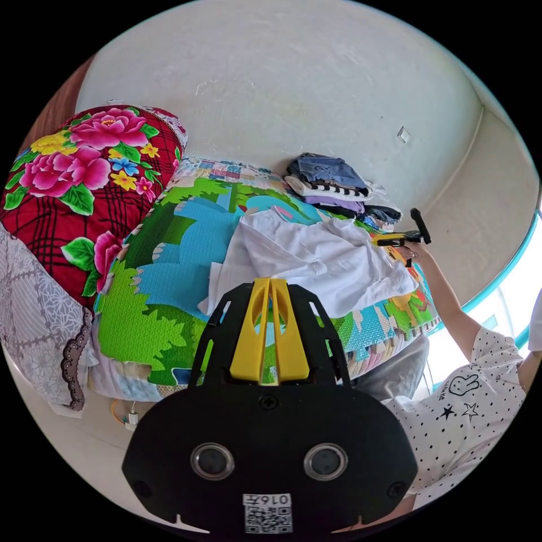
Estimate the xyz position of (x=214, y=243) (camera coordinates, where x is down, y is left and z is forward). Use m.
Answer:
(-0.074, 0.128, 0.332)

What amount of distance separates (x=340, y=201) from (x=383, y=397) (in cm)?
84.1

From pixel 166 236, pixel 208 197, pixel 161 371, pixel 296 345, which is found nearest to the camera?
pixel 296 345

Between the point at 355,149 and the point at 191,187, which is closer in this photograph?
the point at 191,187

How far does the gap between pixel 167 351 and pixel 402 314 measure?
0.60 meters

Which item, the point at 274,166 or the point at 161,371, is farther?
the point at 274,166

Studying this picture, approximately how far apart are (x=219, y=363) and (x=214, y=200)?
488mm

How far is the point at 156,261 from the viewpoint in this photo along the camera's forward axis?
0.814 ft

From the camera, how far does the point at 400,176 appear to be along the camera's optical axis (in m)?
0.84

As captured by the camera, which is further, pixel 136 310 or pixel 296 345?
pixel 136 310

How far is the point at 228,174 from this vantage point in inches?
25.05

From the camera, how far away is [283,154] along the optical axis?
0.72m

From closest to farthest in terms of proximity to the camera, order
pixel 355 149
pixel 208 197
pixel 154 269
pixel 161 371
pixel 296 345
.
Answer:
pixel 296 345 → pixel 161 371 → pixel 154 269 → pixel 208 197 → pixel 355 149

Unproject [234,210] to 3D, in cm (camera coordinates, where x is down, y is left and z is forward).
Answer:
(-19.6, 11.4, 43.9)

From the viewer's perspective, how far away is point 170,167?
36.3cm

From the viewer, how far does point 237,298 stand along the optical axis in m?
0.10

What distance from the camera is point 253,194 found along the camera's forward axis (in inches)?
21.52

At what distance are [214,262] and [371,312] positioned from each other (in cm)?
39.4

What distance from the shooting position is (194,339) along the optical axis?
20.8 centimetres

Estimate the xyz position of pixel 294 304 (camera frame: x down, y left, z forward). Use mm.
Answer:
(17, -13, 96)

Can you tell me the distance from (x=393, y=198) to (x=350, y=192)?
756 mm

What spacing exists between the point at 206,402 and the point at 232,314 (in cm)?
5.0

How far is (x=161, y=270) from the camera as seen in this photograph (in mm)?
244
